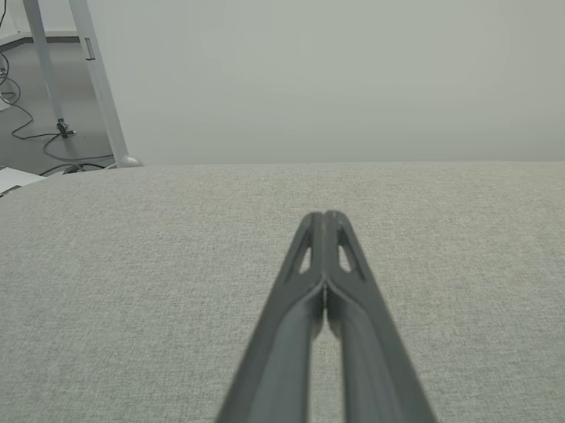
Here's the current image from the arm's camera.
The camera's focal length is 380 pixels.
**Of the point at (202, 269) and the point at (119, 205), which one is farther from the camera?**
the point at (119, 205)

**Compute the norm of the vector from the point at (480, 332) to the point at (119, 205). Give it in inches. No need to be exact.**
12 inches

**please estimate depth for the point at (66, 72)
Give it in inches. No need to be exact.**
75 inches

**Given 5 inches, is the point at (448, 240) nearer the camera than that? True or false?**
false

